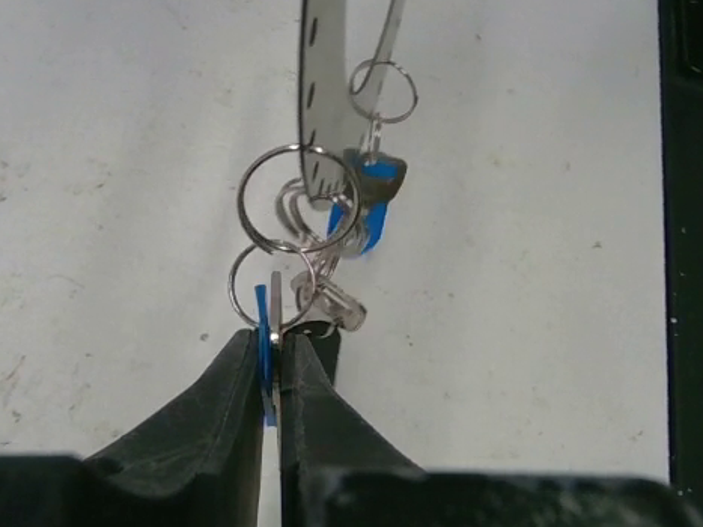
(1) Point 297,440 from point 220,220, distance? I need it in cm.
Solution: about 24.9 cm
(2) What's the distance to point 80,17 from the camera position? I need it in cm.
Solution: about 36.4 cm
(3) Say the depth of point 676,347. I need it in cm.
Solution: about 34.0 cm
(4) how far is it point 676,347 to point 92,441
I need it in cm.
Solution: about 28.4 cm
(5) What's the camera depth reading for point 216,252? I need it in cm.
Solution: about 31.4 cm
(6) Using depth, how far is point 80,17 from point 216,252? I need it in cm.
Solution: about 17.1 cm
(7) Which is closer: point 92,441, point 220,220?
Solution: point 92,441
